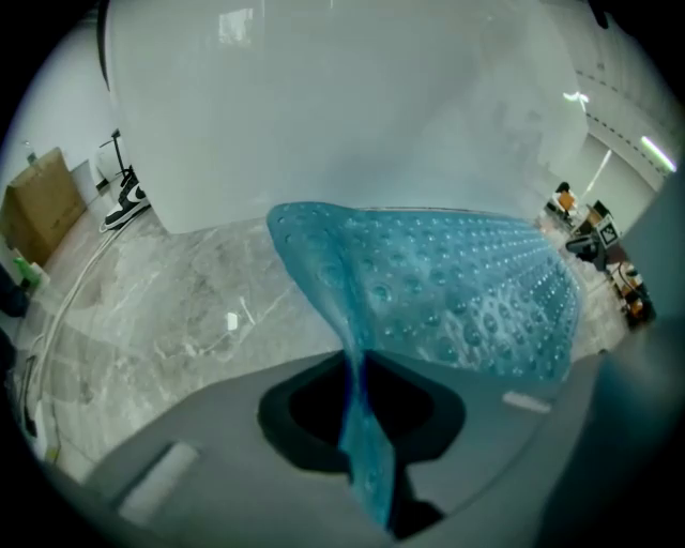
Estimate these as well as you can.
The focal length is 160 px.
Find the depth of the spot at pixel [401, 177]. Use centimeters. 26.9
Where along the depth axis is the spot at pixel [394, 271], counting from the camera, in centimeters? 21.5
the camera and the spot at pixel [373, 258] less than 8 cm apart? no
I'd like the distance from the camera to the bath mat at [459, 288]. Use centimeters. 21.5
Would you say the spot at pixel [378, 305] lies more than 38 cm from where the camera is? no
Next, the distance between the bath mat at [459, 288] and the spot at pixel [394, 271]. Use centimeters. 10.6
